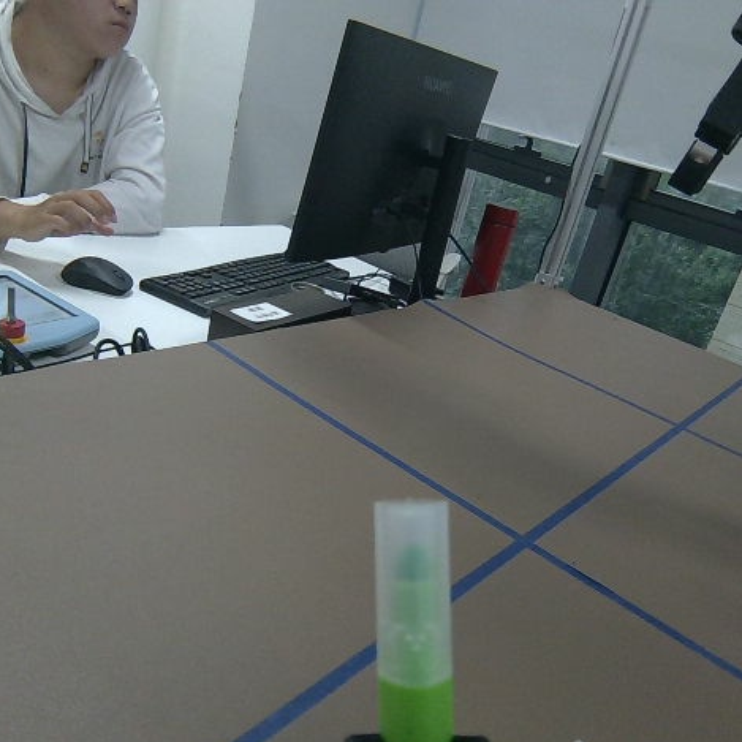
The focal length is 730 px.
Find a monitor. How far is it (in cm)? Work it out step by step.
Location: (405, 102)
Endpoints: (363, 253), (422, 45)
Apparent size = √((422 - 363)² + (253 - 45)²) = 216 px
Actual size ≈ 31.3 cm
Distance from the camera = focal length × actual size / apparent size = 730 × 31.3 / 216 = 105.8 cm
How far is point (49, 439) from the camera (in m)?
0.553
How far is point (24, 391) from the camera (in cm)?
60.8
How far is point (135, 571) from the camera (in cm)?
44.7
